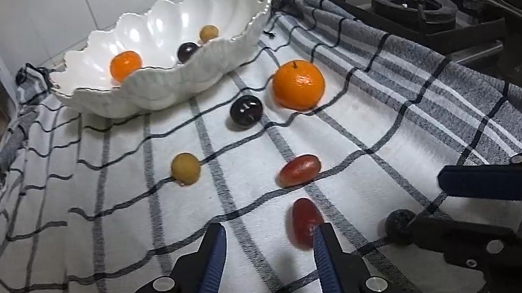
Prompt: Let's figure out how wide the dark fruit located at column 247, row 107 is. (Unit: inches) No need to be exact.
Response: 1 inch

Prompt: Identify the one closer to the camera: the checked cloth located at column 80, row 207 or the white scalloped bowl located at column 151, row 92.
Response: the checked cloth

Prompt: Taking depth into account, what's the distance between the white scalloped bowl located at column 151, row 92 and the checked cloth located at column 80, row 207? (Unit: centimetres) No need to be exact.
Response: 11 centimetres

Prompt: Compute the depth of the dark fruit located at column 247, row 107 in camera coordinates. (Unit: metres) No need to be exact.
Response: 0.23 metres

